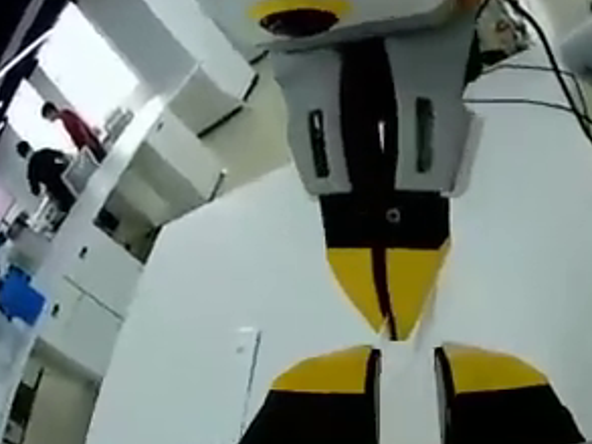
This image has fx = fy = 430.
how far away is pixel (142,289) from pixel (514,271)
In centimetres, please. Looks like 100.8 centimetres.
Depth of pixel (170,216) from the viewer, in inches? I'd say 137.7 inches.
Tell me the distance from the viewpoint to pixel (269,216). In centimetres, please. It's about 91.6 centimetres away.
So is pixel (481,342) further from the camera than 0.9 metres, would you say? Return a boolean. false
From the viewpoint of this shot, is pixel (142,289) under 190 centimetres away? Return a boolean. true
